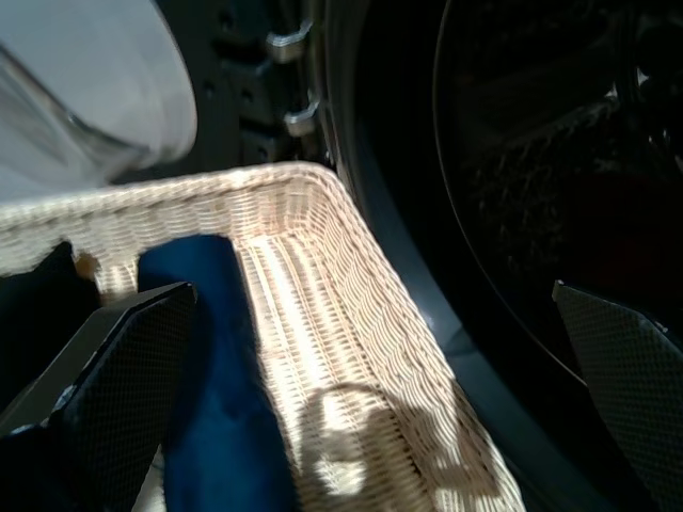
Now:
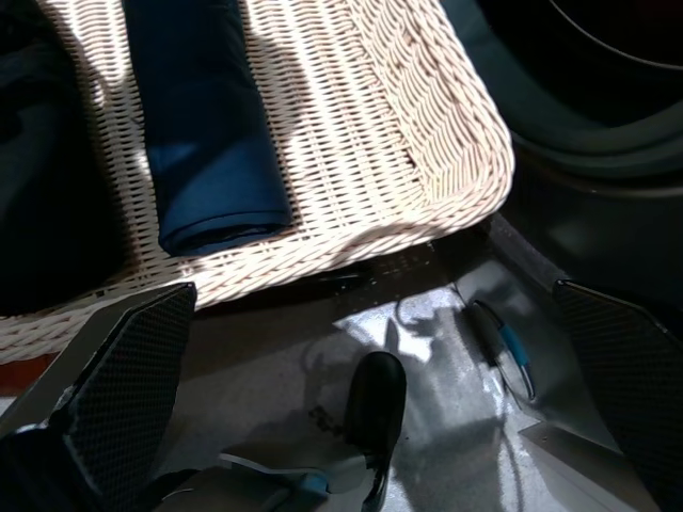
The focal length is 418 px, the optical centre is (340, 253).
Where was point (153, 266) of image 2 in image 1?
out of view
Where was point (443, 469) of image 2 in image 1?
out of view
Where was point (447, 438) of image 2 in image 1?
out of view
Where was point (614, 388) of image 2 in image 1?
on the gripper
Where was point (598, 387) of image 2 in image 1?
on the gripper
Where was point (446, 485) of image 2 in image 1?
out of view
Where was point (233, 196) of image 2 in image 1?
out of view
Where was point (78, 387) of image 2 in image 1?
on the gripper
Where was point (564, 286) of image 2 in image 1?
on the gripper
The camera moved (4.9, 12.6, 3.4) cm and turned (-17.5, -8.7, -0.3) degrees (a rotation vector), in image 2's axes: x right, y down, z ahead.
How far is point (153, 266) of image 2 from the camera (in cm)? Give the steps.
Same point in image 1: out of view, so can't triangulate
Estimated depth ≈ 25.4 cm
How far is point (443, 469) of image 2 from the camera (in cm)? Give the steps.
Same point in image 1: out of view, so can't triangulate
Estimated depth ≈ 46.9 cm
